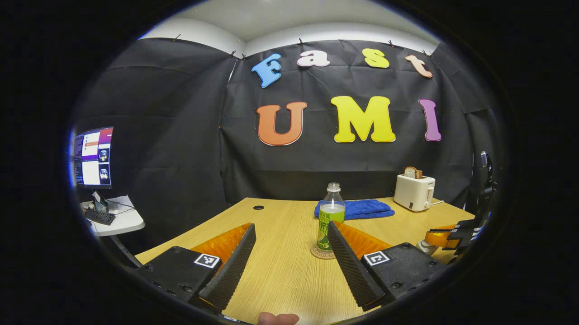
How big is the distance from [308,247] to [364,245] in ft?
0.954

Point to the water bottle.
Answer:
(331, 216)

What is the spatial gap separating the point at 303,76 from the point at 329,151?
0.573 m

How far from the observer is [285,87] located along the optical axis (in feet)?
2.542

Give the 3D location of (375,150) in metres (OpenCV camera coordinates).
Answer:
(0.436, -0.088, 0.643)

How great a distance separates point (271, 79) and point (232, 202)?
96.0cm

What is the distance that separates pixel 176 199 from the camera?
0.558 metres

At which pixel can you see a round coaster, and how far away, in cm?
[316, 253], 28.7 cm

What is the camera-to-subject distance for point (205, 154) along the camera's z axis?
2.460 ft

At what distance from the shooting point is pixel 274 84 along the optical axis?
31.39 inches

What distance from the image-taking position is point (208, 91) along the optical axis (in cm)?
74.1

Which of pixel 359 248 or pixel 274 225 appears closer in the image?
pixel 359 248

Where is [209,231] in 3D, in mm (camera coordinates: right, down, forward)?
(-256, 240, 365)

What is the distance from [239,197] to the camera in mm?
833

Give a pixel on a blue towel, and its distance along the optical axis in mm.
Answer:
(362, 208), 500 mm

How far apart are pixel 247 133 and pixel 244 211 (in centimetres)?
50.3

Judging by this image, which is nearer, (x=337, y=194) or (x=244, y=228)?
(x=244, y=228)

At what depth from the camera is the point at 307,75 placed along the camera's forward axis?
733mm

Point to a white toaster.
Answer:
[414, 192]

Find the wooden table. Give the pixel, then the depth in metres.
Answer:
(280,271), 0.228 metres

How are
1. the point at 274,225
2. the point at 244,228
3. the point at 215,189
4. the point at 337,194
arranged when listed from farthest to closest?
1. the point at 215,189
2. the point at 274,225
3. the point at 337,194
4. the point at 244,228

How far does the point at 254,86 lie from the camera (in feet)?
2.722
